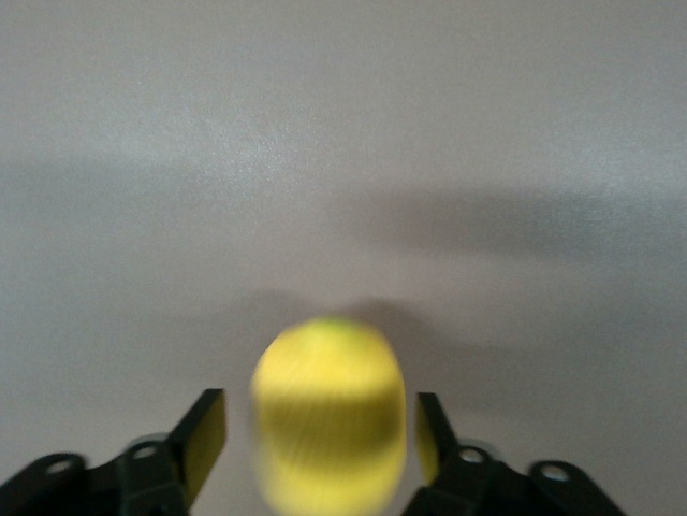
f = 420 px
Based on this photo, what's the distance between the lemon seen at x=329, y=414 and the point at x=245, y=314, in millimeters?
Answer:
Just about 83 millimeters.
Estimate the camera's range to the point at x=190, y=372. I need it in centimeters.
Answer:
I'd estimate 23.1 centimeters.
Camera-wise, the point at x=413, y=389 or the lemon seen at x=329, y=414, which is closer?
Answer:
The lemon seen at x=329, y=414 is nearer.
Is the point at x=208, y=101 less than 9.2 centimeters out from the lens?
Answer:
no
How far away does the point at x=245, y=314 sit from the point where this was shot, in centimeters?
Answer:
Approximately 22.2 centimeters.
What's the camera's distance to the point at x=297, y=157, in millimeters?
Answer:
205 millimeters from the camera.
